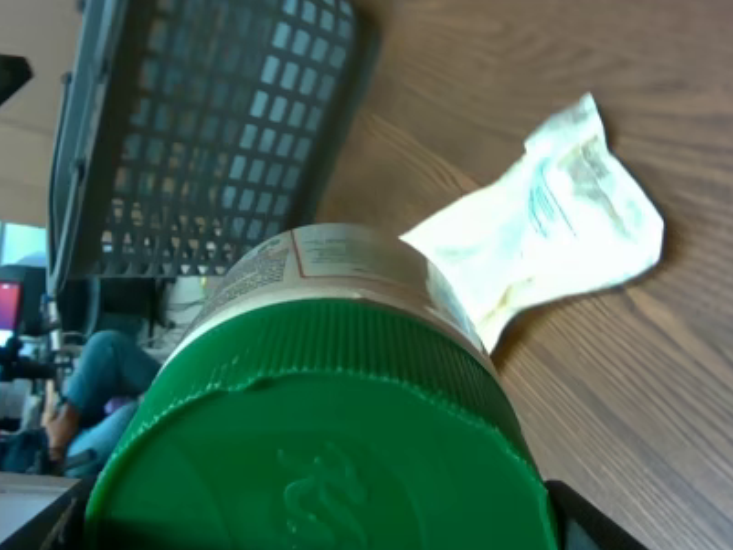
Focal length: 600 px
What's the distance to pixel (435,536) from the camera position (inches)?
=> 2.9 inches
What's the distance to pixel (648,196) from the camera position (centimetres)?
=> 37.9 centimetres
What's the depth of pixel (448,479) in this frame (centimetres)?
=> 7.3 centimetres
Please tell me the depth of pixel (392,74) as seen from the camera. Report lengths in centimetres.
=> 63.8 centimetres
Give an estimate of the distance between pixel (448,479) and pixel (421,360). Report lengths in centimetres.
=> 1.5 centimetres
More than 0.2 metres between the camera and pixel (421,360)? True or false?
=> false
